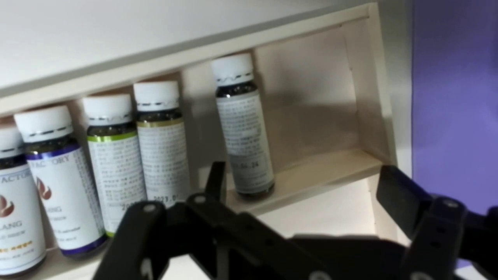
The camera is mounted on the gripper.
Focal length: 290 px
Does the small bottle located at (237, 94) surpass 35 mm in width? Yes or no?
No.

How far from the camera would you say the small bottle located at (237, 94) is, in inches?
5.9 in.

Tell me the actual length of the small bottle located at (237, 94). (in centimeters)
8.1 cm.

